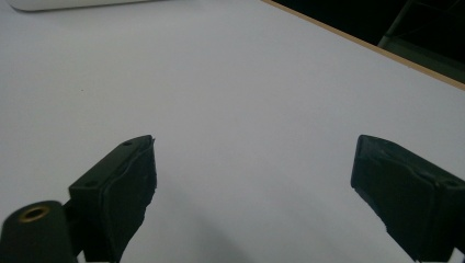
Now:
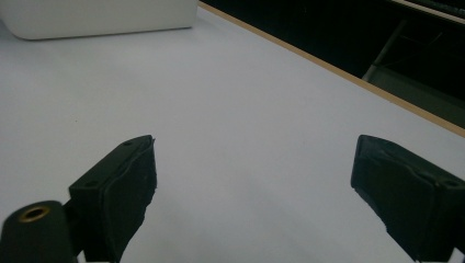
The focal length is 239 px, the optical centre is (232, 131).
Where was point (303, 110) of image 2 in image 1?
[316, 76]
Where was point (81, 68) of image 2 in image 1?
[83, 39]
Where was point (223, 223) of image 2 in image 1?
[239, 187]
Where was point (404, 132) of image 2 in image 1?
[424, 96]
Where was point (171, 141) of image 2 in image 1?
[181, 109]
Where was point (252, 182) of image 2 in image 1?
[267, 147]
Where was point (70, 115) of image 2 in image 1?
[76, 85]
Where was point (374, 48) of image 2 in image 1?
[387, 18]
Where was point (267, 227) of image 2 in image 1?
[284, 190]
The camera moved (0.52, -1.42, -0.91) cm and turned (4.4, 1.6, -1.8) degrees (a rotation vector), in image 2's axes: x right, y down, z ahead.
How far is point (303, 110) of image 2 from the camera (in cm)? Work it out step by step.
Same point in image 1: (316, 76)
Lens distortion: small
Corrected for the turn = (316, 76) rotated by (-4.4, -1.6, 1.8) degrees = (309, 98)
Shift in y = 98 - 110 = -12 px
Pixels from centre = 98 - 131 = -33 px
Depth = (focal length · move down - pixels from centre · move ahead) / shift = (239 · (-1.42) - (-33) · (-0.91)) / (-12) = (-339.38 - 30.03) / (-12) = -369.41 / (-12) = 30.8 cm
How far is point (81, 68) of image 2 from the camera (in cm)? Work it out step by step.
Same point in image 1: (83, 39)
Lens distortion: small
Corrected for the turn = (83, 39) rotated by (-4.4, -1.6, 1.8) degrees = (80, 53)
Shift in y = 53 - 68 = -15 px
Pixels from centre = 53 - 131 = -78 px
Depth = (focal length · move down - pixels from centre · move ahead) / shift = (239 · (-1.42) - (-78) · (-0.91)) / (-15) = (-339.38 - 70.98) / (-15) = -410.36 / (-15) = 27.4 cm
